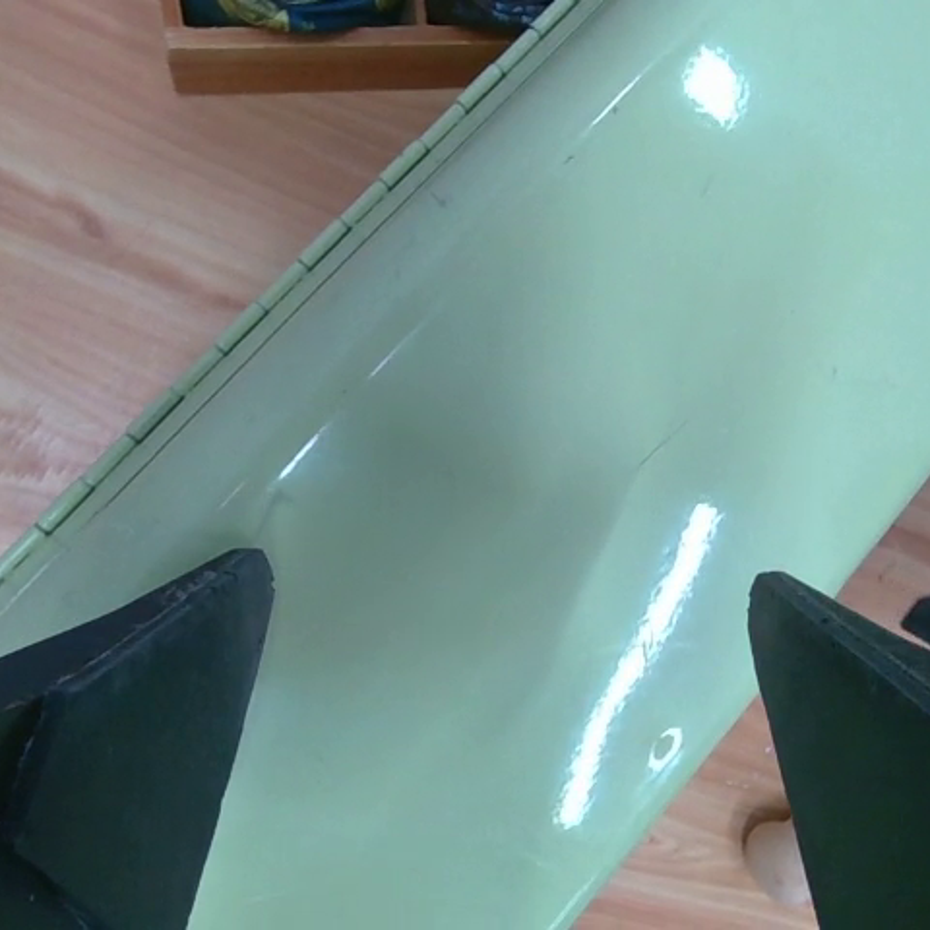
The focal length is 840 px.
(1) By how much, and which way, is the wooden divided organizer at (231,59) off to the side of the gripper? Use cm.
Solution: Estimate: 10.3cm left.
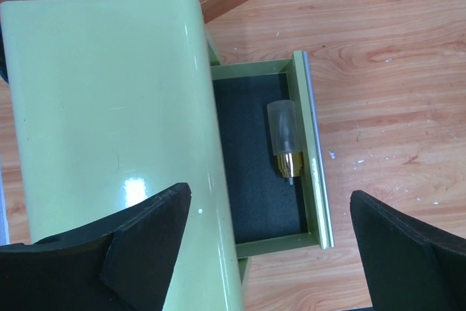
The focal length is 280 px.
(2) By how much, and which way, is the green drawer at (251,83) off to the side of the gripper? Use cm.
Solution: Estimate: 3.1cm left.
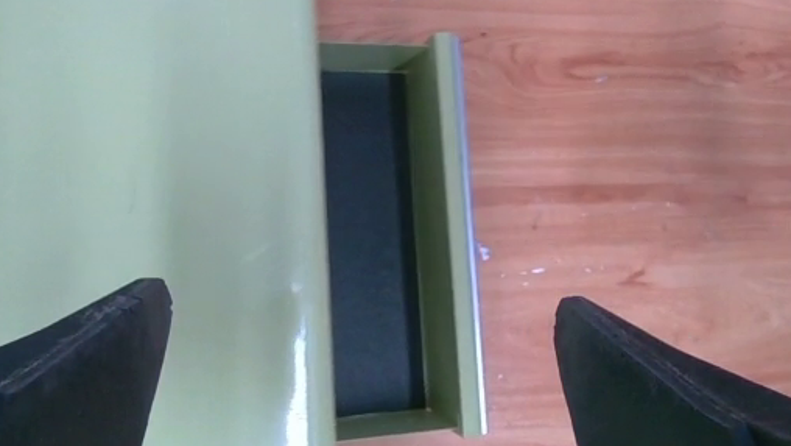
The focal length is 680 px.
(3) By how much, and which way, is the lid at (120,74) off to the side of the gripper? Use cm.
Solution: Estimate: 9.4cm left.
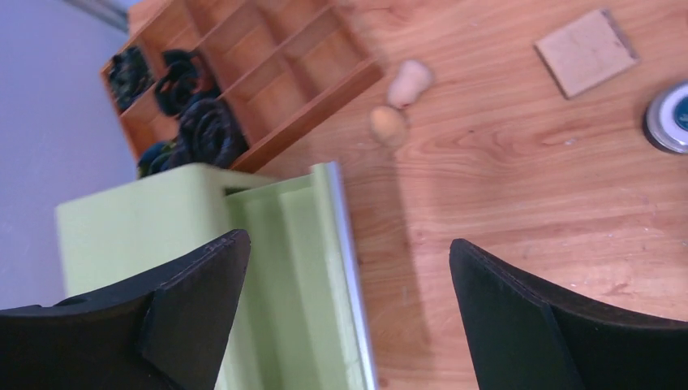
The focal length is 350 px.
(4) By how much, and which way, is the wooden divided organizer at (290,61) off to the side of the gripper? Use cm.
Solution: Estimate: 8.1cm left.
